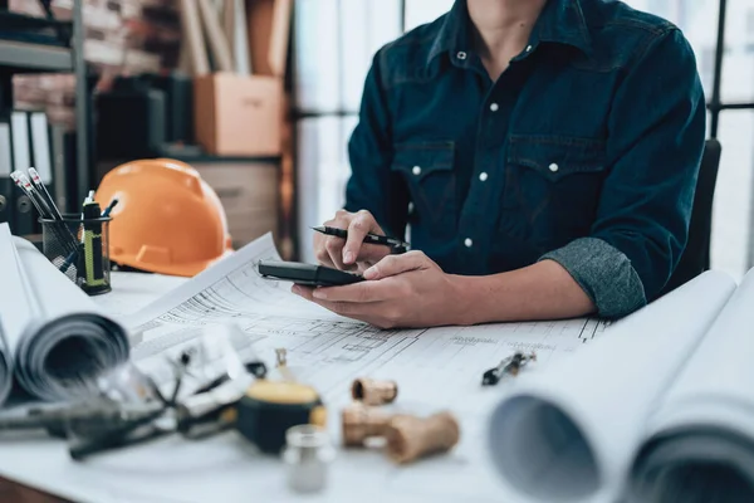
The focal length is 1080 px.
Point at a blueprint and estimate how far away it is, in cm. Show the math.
Position in the image: (337, 337)
Edge pixels: (133, 315), (593, 337)
Apparent size = sqrt((593 - 133)^2 + (337 - 315)^2) = 461 px
Actual size: about 54.1 cm
Depth = focal length * actual size / apparent size = 1080 * 54.1 / 461 = 126.7 cm
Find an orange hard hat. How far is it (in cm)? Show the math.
Position in the image: (163, 218)
Edge pixels: (104, 177), (221, 257)
Apparent size = sqrt((221 - 104)^2 + (257 - 177)^2) = 142 px
Actual size: about 22.4 cm
Depth = focal length * actual size / apparent size = 1080 * 22.4 / 142 = 170.4 cm
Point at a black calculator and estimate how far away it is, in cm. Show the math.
Position in the image: (307, 273)
Edge pixels: (259, 268), (362, 281)
Apparent size = sqrt((362 - 259)^2 + (281 - 268)^2) = 104 px
Actual size: about 12.0 cm
Depth = focal length * actual size / apparent size = 1080 * 12.0 / 104 = 124.6 cm
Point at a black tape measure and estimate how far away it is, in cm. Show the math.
Position in the image: (277, 413)
Edge pixels: (235, 425), (321, 399)
Apparent size = sqrt((321 - 235)^2 + (425 - 399)^2) = 90 px
Actual size: about 7.9 cm
Depth = focal length * actual size / apparent size = 1080 * 7.9 / 90 = 94.8 cm
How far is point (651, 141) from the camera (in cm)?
150.0
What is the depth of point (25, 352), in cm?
103.7
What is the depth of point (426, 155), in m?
1.756
